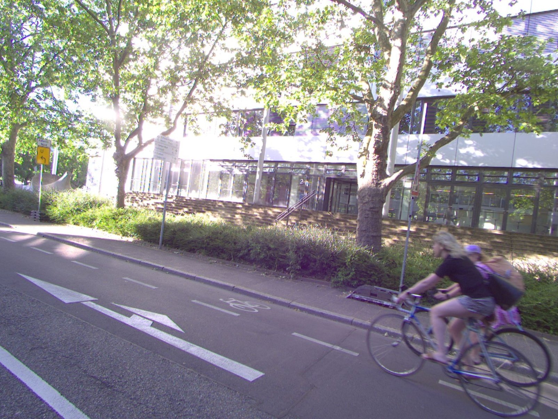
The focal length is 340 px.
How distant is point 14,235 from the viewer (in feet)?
35.1

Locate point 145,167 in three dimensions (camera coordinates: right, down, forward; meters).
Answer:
(-13.22, -4.00, 33.57)

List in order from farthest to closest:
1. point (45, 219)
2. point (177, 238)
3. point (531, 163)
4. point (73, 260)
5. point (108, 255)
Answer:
1. point (531, 163)
2. point (45, 219)
3. point (177, 238)
4. point (108, 255)
5. point (73, 260)

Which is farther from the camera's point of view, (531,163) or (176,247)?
(531,163)

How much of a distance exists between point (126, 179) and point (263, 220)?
22.9 feet

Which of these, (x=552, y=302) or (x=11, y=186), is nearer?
(x=552, y=302)

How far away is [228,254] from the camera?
10122mm

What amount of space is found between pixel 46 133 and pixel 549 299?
24.8 metres

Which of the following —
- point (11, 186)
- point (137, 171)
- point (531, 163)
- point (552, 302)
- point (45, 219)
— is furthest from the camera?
point (137, 171)

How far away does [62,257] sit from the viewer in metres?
8.16

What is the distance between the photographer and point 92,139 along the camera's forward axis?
13084 mm

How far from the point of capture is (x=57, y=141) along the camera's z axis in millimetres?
20927

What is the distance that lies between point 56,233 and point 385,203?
11052mm

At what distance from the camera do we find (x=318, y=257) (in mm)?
8657

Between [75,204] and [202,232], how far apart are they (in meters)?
7.39

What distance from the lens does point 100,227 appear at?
42.9ft

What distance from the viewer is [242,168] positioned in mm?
31712

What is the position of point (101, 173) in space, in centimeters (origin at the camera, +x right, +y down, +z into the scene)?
(-1480, -294, 2815)

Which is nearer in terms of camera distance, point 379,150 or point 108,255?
point 379,150

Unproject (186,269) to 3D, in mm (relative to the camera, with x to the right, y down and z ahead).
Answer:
(-2374, 1462, 8669)

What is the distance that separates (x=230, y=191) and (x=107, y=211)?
44.4ft

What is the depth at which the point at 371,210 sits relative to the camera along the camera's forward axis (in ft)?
28.5

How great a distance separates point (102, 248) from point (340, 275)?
697 cm
